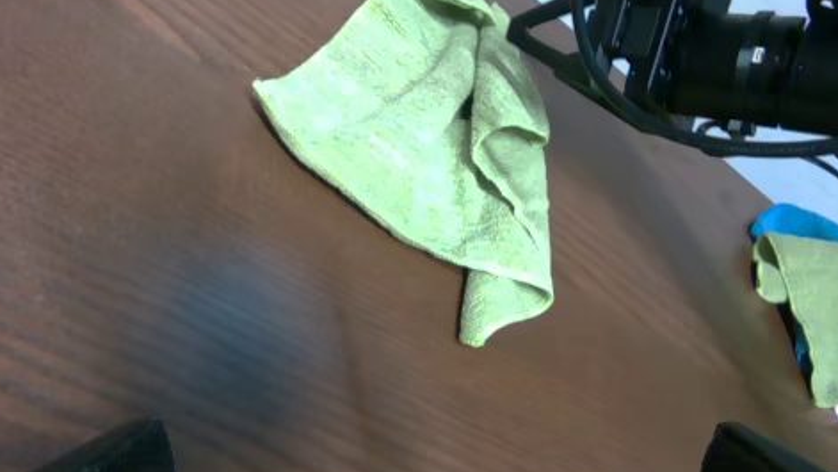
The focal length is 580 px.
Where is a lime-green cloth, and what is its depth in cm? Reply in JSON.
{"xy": [436, 166], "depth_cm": 35.2}
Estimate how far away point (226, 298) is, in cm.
24.0
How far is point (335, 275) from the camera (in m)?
0.280
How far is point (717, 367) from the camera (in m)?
0.474
